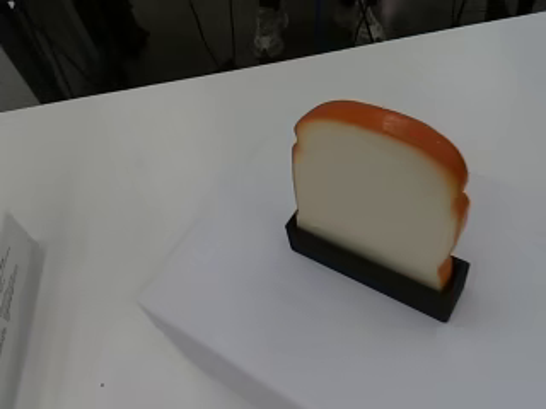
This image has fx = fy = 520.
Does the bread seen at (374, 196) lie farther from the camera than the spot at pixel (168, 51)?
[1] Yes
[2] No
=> 2
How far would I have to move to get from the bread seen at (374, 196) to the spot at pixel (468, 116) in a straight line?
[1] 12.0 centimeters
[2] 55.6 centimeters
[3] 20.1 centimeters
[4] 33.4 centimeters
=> 4
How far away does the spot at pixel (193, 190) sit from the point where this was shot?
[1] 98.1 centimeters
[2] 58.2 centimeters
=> 2
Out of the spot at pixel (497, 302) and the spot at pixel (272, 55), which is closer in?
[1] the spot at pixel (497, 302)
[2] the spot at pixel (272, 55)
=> 1
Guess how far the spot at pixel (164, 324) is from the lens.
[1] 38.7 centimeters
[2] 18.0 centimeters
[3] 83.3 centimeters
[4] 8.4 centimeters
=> 1
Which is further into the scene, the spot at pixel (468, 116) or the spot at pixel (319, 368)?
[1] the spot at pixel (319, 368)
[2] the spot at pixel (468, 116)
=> 2
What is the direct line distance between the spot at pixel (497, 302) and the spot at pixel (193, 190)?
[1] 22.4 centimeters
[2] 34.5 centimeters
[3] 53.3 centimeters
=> 2
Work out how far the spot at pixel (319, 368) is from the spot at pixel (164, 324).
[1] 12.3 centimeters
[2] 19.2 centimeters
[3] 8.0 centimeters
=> 1
